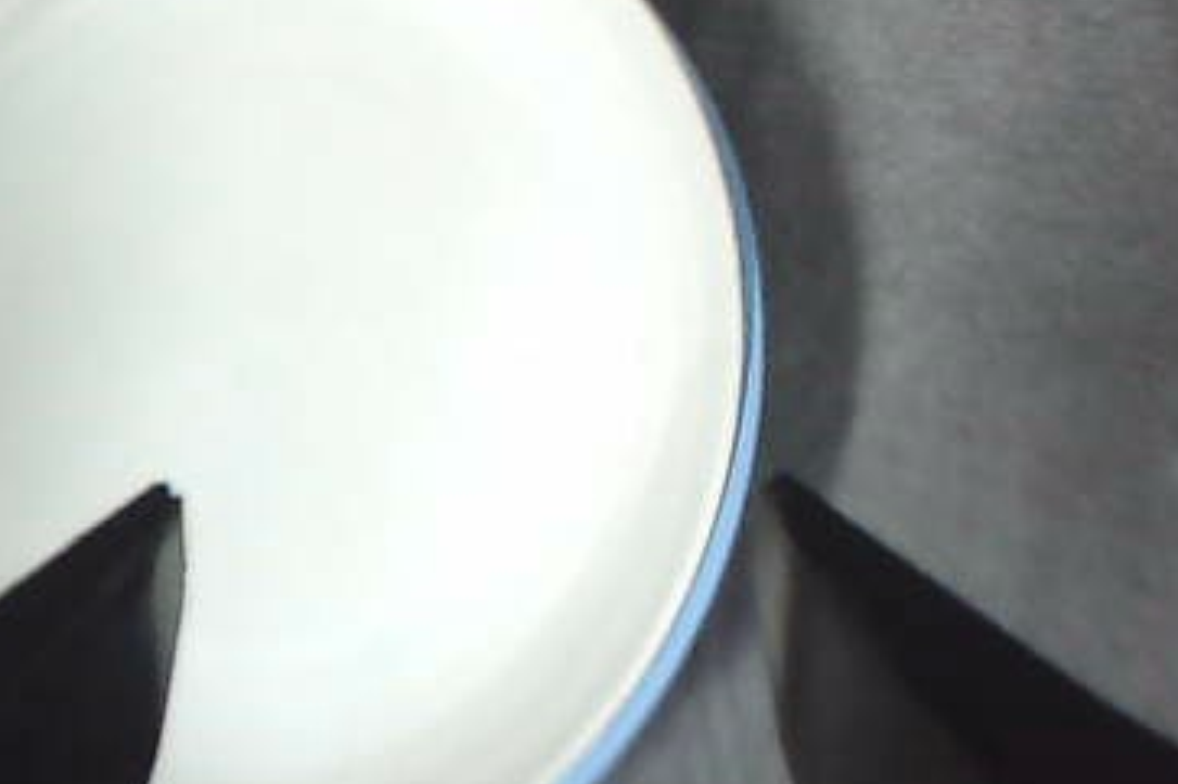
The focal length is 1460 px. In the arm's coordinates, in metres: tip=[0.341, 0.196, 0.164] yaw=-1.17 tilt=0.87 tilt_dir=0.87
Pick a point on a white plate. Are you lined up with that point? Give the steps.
White plate: pixel (265, 167)
Going straight down, the gripper lands at: (858, 642)
Error right in the picture ≈ -0.105 m
Error up in the picture ≈ 0.092 m
Picture right, in the arm's axes = (cos(yaw), sin(yaw)) = (cos(-1.17), sin(-1.17)) = (0.390, -0.921)
Picture up, in the arm's axes = (-sin(yaw), cos(yaw)) = (0.921, 0.390)
Move = error right · picture right + error up · picture up = -0.105 · (0.390, -0.921) + 0.092 · (0.921, 0.390) = (0.044, 0.133) m
Target = tip + move = (0.341, 0.196) + (0.044, 0.133) = (0.385, 0.329) m
Distance to move = √(0.044² + 0.133²) = 0.140 m
Lined up (within 0.02 m)? 0.140 ≥ 0.02, so no
